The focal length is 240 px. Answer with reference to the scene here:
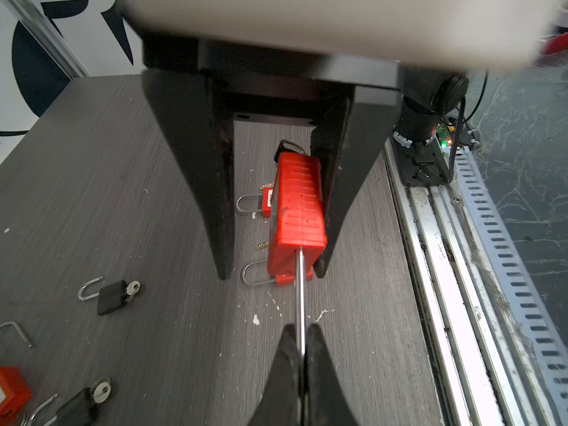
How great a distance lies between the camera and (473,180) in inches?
13.44

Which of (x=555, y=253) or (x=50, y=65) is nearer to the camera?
(x=555, y=253)

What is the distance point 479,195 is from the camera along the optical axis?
0.329 metres

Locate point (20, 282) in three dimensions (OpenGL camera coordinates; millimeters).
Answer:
(-360, -87, -359)

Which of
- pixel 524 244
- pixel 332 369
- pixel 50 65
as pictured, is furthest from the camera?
pixel 50 65

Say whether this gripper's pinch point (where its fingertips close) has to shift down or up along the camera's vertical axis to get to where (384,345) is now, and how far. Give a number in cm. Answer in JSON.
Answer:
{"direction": "down", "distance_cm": 9.0}

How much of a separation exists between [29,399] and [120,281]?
12.9 cm

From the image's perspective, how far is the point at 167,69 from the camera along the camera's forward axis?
70 mm

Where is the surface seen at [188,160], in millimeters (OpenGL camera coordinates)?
(-32, 17, -83)

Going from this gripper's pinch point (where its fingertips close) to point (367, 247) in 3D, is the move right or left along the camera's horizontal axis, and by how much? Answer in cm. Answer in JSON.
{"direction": "right", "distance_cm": 10.9}

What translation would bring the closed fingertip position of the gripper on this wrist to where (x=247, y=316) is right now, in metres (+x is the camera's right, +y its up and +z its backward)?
(-0.048, -0.069, -0.200)

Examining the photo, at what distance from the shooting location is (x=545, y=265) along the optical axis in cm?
27.2

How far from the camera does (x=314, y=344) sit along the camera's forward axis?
0.264ft

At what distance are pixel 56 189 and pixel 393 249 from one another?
559 millimetres

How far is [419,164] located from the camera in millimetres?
355

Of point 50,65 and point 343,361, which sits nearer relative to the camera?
point 343,361

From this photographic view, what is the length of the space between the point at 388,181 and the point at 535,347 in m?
0.245

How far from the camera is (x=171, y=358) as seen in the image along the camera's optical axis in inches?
11.27

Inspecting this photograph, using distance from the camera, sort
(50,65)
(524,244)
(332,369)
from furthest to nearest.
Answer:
(50,65), (524,244), (332,369)

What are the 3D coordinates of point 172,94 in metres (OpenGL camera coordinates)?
(-0.033, 0.034, -0.073)

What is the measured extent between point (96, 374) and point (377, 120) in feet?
1.233

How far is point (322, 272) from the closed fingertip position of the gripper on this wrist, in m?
0.030

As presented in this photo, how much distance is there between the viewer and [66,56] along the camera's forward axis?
2.013ft

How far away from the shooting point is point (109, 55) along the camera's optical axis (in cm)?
62.5

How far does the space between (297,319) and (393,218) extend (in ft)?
0.956

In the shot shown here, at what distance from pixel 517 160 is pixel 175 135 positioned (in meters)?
0.489

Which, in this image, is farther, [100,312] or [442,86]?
[100,312]
